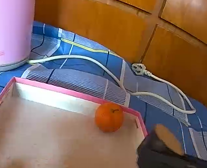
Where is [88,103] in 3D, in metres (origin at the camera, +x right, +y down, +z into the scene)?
(-0.021, 0.026, 0.266)

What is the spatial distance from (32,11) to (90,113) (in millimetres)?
199

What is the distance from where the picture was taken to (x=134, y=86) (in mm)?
432

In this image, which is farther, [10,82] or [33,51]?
[33,51]

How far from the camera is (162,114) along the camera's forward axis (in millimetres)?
366

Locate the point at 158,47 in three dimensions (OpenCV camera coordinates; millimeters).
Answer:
(147, -101, 506)

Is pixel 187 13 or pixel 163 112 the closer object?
pixel 163 112

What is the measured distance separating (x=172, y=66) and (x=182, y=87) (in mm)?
72

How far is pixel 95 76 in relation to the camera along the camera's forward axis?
354 mm

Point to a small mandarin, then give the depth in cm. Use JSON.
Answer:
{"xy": [109, 117], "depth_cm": 24.5}

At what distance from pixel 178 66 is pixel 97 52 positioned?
0.227 metres

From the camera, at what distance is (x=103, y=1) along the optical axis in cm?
45.6

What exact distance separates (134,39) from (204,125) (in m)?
0.266

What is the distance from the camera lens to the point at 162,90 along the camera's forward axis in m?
0.458

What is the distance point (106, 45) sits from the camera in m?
0.503

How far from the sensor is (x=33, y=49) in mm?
410

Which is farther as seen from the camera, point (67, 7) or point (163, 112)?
point (67, 7)

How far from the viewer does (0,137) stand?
181 millimetres
